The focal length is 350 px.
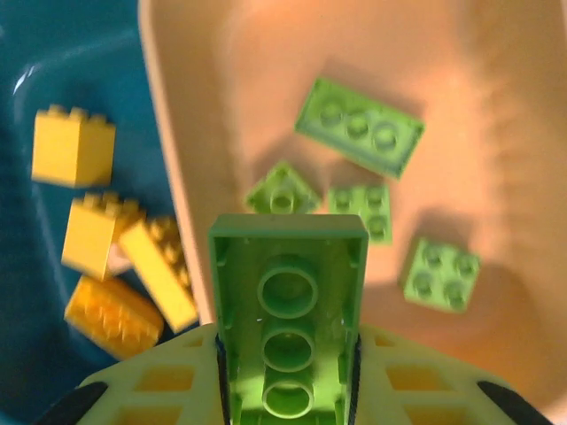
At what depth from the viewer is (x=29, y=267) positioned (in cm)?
23.8

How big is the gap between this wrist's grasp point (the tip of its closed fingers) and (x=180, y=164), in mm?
97

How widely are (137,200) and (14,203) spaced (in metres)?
0.09

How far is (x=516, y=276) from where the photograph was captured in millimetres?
182

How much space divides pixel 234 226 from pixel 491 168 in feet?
0.55

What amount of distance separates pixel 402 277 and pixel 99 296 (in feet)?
0.62

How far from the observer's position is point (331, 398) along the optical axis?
0.231 feet

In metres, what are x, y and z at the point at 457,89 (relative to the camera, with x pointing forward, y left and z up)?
(0.183, -0.092, 0.067)

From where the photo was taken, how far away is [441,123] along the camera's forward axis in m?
0.19

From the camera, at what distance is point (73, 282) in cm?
25.0

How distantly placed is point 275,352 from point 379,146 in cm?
13.6

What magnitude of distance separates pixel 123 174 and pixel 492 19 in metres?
0.23

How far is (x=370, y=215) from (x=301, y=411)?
0.379 feet

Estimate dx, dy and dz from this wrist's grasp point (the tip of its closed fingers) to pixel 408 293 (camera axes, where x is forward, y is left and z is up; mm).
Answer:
(89, -64, -6)

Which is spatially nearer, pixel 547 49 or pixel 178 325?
pixel 547 49

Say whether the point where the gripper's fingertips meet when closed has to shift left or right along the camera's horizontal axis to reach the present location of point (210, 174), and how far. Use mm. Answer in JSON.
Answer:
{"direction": "left", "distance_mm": 40}

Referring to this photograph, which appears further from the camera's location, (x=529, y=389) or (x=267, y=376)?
(x=529, y=389)

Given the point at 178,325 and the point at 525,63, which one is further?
the point at 178,325

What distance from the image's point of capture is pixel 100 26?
0.689 feet

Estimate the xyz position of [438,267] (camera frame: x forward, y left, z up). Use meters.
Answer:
(0.177, -0.079, -0.027)

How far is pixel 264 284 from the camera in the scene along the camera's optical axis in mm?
74

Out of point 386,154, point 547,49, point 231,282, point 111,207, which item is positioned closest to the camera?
point 231,282

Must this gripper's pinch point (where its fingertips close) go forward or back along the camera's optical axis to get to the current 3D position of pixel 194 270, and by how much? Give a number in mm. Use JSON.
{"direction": "forward", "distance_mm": 62}

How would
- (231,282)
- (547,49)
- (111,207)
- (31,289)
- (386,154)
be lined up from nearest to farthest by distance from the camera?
(231,282) < (547,49) < (386,154) < (111,207) < (31,289)

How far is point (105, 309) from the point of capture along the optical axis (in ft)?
0.73

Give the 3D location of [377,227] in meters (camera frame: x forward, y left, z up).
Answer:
(0.179, -0.048, -0.006)

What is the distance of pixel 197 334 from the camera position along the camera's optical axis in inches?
3.23
